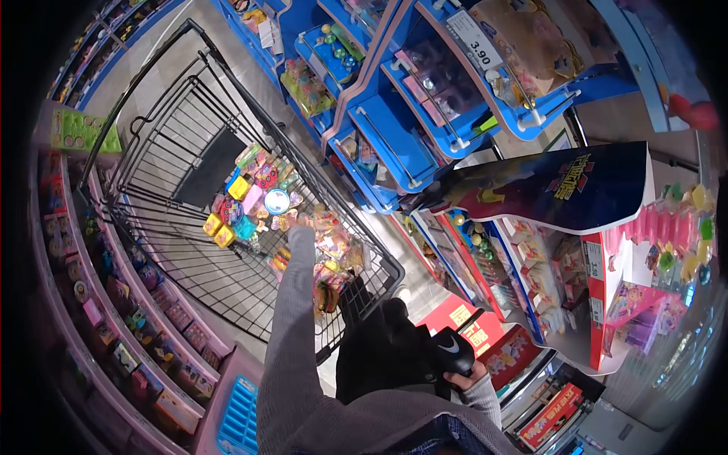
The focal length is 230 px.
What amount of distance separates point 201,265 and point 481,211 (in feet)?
2.44

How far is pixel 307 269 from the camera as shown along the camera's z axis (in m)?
0.52

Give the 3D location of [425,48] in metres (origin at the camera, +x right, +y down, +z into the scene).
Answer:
(0.097, -0.373, 0.368)

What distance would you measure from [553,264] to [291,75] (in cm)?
102.3

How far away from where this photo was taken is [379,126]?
0.63 metres

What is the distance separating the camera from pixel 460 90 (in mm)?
397

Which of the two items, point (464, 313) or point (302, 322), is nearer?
point (302, 322)

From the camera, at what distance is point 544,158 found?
46.2 centimetres

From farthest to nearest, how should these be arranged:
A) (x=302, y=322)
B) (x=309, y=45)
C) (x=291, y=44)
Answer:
1. (x=291, y=44)
2. (x=309, y=45)
3. (x=302, y=322)

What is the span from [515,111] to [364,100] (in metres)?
0.46

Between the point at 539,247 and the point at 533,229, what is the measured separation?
61 millimetres

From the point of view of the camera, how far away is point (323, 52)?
20.91 inches

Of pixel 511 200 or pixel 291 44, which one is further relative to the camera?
pixel 291 44

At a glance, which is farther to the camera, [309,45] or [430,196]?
[430,196]

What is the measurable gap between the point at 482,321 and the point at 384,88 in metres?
1.70

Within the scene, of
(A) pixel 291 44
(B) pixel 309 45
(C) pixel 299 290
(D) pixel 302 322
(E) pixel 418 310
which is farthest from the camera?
(E) pixel 418 310

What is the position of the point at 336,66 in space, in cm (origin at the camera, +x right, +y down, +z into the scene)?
(-12.0, -47.1, 55.0)

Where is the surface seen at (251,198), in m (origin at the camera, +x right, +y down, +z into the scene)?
(-0.432, -0.106, 0.711)

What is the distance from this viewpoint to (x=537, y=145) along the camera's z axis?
1404 millimetres

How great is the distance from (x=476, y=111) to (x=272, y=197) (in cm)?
68.2

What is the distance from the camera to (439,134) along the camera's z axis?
1.500 ft

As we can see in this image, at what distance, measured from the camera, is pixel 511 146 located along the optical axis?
4.612 ft

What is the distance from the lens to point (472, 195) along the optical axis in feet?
2.00
